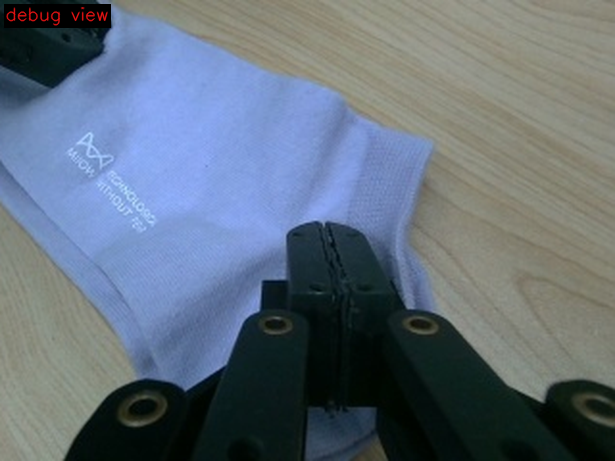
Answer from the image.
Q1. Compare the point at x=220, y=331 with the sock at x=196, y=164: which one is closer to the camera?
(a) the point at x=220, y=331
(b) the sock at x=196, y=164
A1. a

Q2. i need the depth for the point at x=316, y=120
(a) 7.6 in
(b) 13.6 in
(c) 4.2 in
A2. c

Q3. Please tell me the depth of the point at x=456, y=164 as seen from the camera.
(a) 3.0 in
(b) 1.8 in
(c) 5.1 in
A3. c

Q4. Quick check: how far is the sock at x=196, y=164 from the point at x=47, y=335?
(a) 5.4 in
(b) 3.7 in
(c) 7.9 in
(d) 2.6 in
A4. d

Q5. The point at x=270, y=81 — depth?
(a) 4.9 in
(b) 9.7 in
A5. a

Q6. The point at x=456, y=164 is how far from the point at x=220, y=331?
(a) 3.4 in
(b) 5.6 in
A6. a

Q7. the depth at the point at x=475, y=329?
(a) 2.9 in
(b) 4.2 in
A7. b

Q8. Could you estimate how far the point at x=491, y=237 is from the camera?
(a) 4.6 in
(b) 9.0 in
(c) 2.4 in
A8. a

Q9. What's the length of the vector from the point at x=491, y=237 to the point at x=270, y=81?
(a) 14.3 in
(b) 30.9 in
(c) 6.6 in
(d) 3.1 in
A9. d

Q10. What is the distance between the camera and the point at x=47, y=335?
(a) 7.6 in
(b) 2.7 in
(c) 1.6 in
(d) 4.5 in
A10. d

